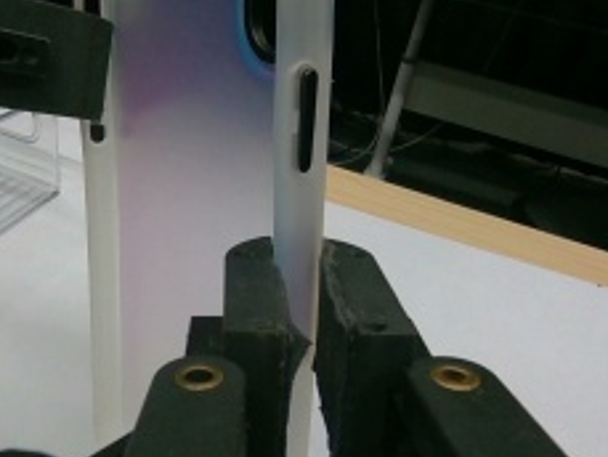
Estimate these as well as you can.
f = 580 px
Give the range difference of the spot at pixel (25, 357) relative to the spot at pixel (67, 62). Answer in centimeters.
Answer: Relative to the spot at pixel (67, 62), the spot at pixel (25, 357) is further back by 15.5 centimetres.
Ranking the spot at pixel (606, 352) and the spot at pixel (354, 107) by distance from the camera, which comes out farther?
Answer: Of the two, the spot at pixel (606, 352) and the spot at pixel (354, 107), the farther is the spot at pixel (354, 107).
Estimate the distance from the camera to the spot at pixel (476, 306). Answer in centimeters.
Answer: Seen from the camera, the spot at pixel (476, 306) lies at a depth of 36.3 centimetres.
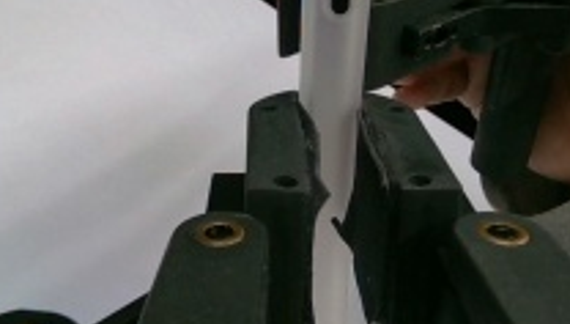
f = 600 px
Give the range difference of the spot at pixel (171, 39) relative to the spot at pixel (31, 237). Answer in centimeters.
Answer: Relative to the spot at pixel (31, 237), the spot at pixel (171, 39) is further back by 17.3 centimetres.
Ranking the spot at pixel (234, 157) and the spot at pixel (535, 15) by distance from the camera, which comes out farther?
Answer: Of the two, the spot at pixel (234, 157) and the spot at pixel (535, 15), the farther is the spot at pixel (234, 157).
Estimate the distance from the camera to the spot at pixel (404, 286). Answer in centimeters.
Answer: Seen from the camera, the spot at pixel (404, 286) lies at a depth of 8.6 centimetres.
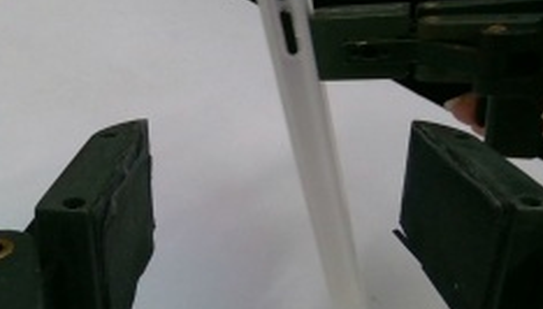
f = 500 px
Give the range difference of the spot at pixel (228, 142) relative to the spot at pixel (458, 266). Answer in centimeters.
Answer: Relative to the spot at pixel (458, 266), the spot at pixel (228, 142) is further back by 25.3 centimetres.
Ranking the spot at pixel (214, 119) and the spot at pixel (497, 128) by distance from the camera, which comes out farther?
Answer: Of the two, the spot at pixel (214, 119) and the spot at pixel (497, 128), the farther is the spot at pixel (214, 119).
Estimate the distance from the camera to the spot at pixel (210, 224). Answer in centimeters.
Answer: Seen from the camera, the spot at pixel (210, 224) lies at a depth of 27.4 centimetres.
